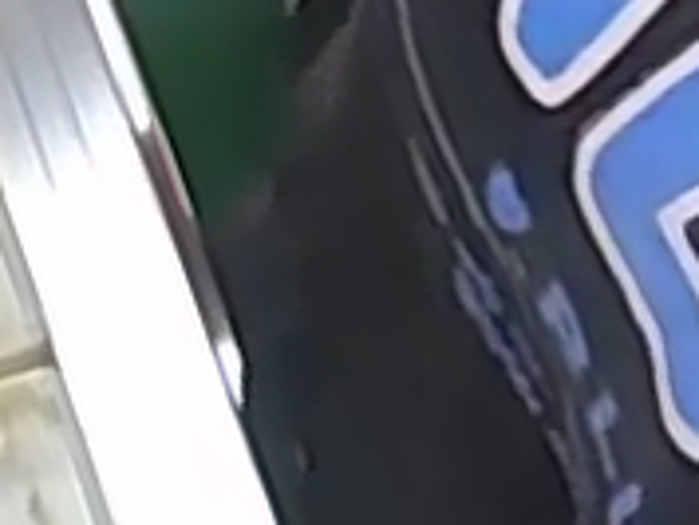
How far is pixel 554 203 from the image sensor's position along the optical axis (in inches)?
11.27

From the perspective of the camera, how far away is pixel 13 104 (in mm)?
582

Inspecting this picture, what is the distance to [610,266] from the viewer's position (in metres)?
0.280

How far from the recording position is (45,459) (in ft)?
1.374

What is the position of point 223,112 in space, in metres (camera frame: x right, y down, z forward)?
(-0.081, -0.096, 1.435)

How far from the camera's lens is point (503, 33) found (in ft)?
0.944

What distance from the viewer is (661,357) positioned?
273 millimetres

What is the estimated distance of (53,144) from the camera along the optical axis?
0.581 meters

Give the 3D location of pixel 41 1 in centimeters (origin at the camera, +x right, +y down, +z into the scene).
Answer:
(-7.9, -6.7, 57.7)

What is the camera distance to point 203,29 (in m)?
1.412

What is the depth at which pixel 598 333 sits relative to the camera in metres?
0.285
